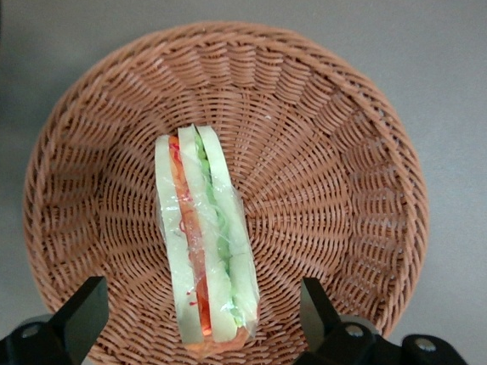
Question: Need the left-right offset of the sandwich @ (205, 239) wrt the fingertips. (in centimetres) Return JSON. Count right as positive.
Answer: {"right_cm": -0.3}

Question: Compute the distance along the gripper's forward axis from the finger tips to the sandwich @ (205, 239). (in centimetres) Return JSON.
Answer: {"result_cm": 3.5}

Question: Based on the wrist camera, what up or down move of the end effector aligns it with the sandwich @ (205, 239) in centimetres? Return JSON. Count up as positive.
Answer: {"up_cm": 0.9}

